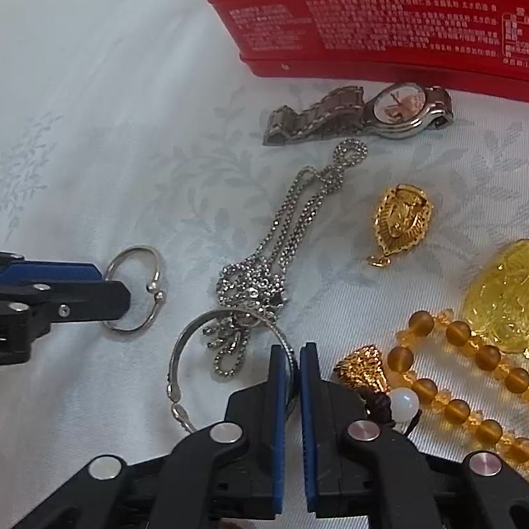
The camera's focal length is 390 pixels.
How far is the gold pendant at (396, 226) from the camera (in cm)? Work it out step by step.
Physical size ~ 1.9 cm
Edges: (373, 220), (425, 235)
Size in the image = sqrt((425 - 373)**2 + (235 - 220)**2) = 54 px
Depth = focal length * physical size / size in the image = 390 * 1.9 / 54 = 13.7 cm
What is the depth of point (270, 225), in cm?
15.9
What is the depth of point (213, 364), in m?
0.14
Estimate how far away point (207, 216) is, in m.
0.17
